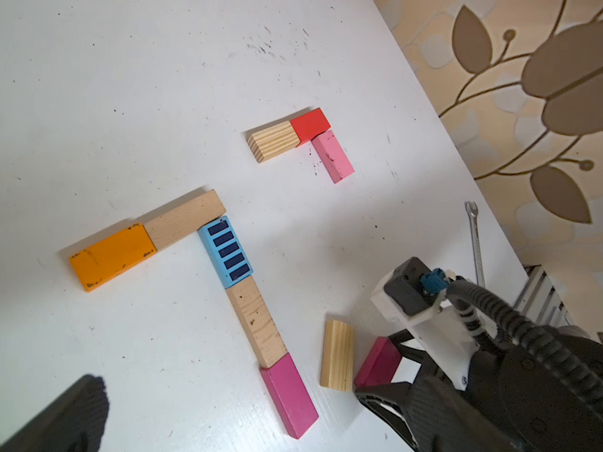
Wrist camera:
the magenta end block near (288, 395) camera distance (centimetres) ... 27.9
fingertip-to-magenta end block near (288, 395) lateral offset (centimetres) ... 2.2 right
